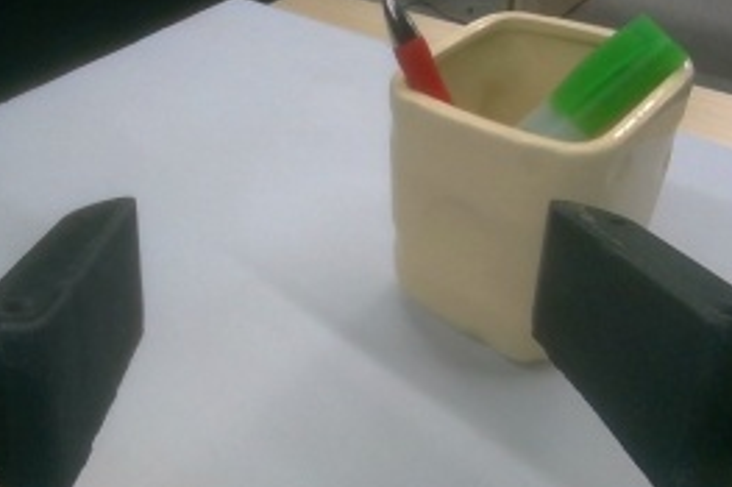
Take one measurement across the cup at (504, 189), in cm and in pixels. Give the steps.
True size ≈ 13.1 cm
Opposite edges: (451, 325), (571, 22)
Size in the image = √((571 − 451)² + (325 − 22)²) = 326 px
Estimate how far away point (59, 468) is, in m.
0.069
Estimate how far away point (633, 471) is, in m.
0.211
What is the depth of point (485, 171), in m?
0.196
